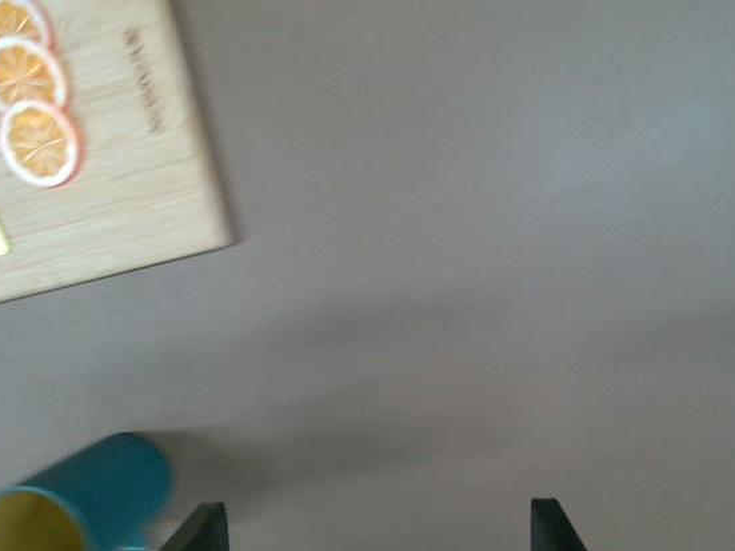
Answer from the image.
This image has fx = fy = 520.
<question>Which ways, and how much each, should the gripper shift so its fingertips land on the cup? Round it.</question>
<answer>25 cm to the left / 11 cm down / 20 cm forward</answer>
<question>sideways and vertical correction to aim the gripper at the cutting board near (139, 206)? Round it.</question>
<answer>19 cm to the left / 12 cm up</answer>
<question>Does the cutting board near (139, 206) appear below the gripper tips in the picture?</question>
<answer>no</answer>
